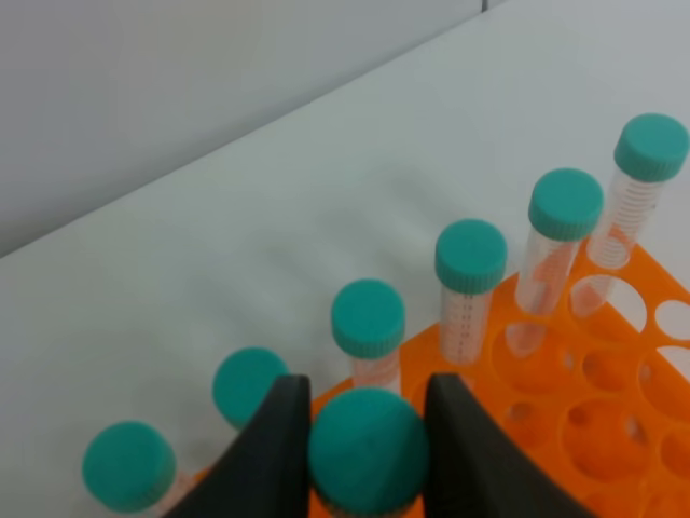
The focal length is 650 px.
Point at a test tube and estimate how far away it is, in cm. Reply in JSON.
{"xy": [368, 312], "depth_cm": 18.9}
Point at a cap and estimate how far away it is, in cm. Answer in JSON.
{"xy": [368, 455], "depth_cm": 10.3}
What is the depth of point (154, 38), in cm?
34.1
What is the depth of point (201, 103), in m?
0.388
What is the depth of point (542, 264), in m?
0.234
